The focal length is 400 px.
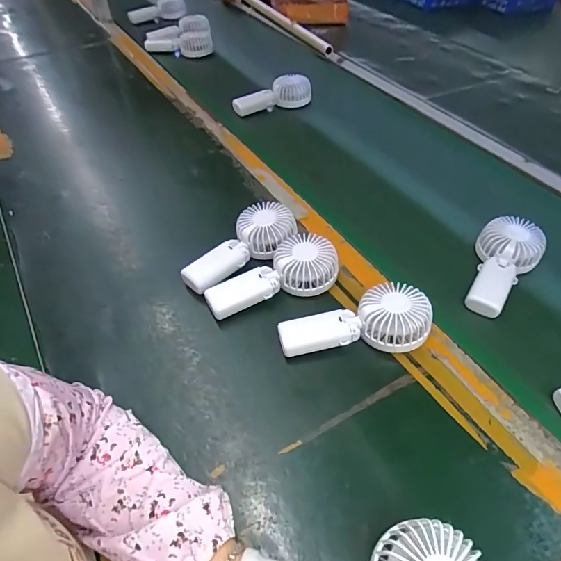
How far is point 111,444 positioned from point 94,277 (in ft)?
1.021

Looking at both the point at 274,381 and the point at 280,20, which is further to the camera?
the point at 280,20

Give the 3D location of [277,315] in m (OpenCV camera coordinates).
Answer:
(-0.004, 0.047, 0.519)

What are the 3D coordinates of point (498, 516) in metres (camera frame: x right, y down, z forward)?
(0.204, 0.222, 0.353)

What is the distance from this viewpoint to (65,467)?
300 millimetres

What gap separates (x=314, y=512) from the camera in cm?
35.9

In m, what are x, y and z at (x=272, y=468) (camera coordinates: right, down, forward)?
(-0.008, 0.188, 0.385)

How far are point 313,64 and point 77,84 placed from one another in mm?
673

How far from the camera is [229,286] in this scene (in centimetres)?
52.1

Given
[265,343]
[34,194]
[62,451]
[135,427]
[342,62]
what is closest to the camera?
[62,451]

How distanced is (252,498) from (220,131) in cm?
69.8

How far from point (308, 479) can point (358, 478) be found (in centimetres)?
5.0

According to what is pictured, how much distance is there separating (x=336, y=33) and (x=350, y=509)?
52.30 inches

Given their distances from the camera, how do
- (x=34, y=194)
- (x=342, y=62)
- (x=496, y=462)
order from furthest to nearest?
(x=342, y=62) → (x=34, y=194) → (x=496, y=462)

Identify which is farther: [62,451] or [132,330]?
[132,330]

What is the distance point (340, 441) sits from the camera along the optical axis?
40.5cm

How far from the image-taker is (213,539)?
279 millimetres

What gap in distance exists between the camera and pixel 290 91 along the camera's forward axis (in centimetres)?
90.6

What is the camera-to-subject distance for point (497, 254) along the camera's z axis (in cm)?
56.1

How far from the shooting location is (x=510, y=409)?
42.6cm

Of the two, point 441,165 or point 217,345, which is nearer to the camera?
point 217,345

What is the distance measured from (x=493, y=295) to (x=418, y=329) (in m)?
0.141

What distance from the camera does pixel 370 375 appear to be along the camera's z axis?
45.6 cm
